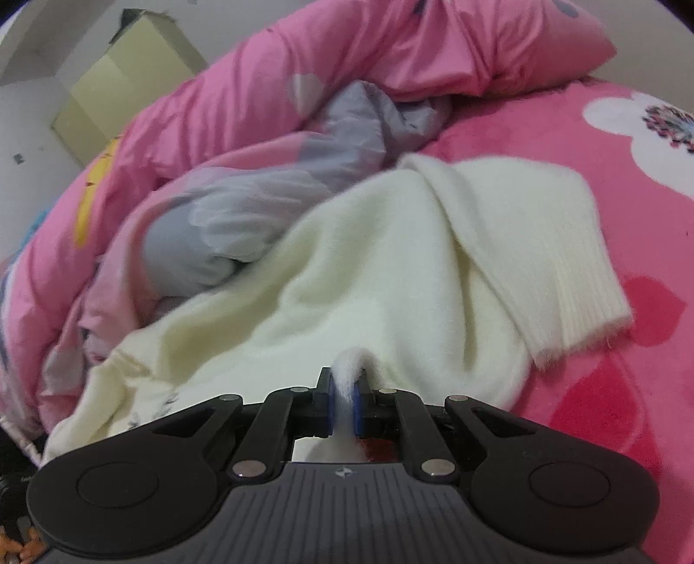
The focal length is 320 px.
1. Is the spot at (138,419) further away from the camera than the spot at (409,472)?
Yes
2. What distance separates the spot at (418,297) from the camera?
Along the camera's viewing axis, the spot at (418,297) is 15.3 cm out.
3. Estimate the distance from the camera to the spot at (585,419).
The spot at (585,419) is at a depth of 10.3 cm.
